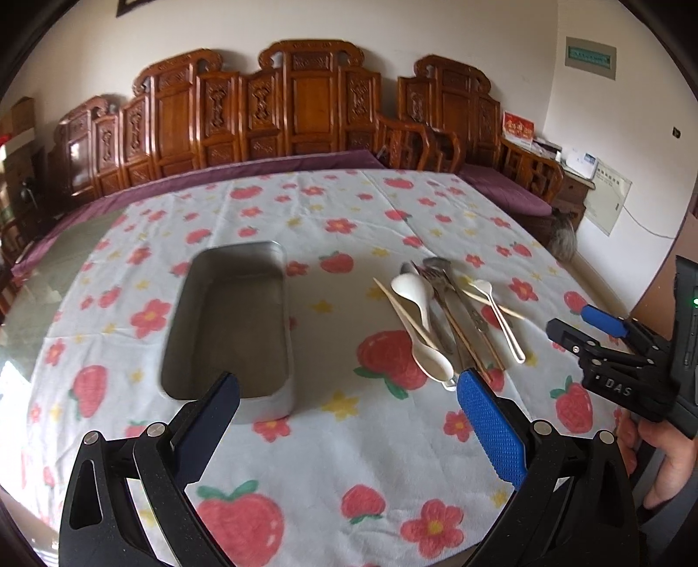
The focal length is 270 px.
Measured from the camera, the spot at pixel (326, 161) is 108.0 cm away.
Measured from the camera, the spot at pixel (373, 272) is 37.6 cm away.
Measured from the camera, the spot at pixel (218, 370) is 24.9 cm away.
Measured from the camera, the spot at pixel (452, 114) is 118.0 cm away.
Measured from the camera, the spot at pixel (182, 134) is 95.8 cm away.
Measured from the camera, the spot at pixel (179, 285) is 33.5 cm away.
